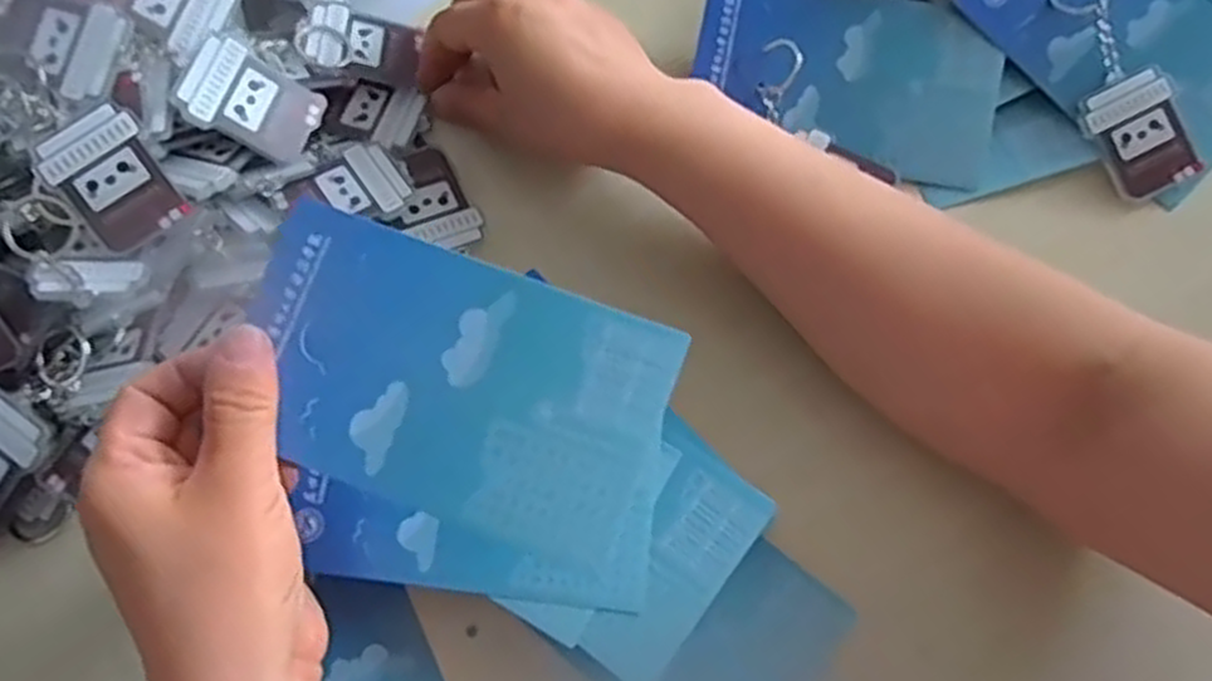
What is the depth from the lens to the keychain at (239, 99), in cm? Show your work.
Edge pixels: (189, 64), (308, 140)
True size across the line of sight ≈ 5.9 cm
Size in pixels = √((308 − 189)² + (140 − 64)²) = 141 px
Focal length ≈ 900 px
Distance = focal length × true size / size in pixels = 900 × 5.9 / 141 = 37.7 cm
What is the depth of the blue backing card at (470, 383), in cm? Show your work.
Edge pixels: (249, 314), (673, 391)
True size across the line of sight ≈ 13.5 cm
Size in pixels = √((673 − 249)² + (391 − 314)²) = 431 px
Distance = focal length × true size / size in pixels = 900 × 13.5 / 431 = 28.2 cm
